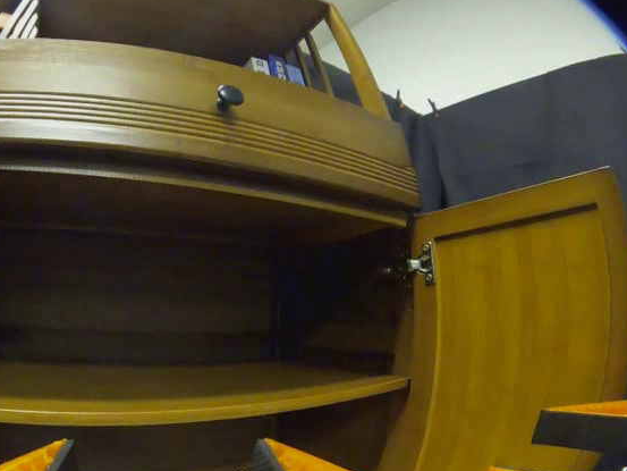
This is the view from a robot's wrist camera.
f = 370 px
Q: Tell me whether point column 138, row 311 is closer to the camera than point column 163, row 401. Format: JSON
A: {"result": false}
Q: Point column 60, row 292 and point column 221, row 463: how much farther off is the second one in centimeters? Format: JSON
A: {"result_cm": 11.6}
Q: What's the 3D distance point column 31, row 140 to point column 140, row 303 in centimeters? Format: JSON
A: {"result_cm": 39.7}
